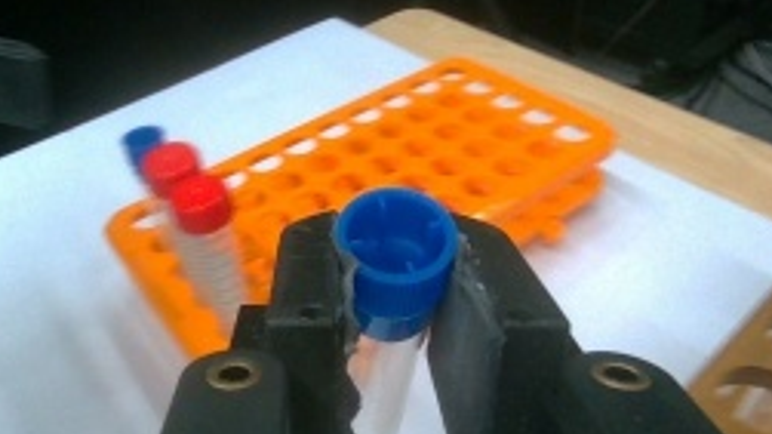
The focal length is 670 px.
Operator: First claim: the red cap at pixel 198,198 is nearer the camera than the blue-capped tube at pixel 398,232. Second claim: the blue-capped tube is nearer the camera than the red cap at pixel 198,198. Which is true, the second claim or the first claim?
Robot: the second claim
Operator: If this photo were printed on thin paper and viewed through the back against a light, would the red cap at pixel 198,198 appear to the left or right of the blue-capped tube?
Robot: right
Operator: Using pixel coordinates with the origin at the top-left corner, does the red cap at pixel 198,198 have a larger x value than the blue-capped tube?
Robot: no
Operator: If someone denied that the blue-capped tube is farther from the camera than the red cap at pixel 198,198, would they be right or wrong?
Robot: right
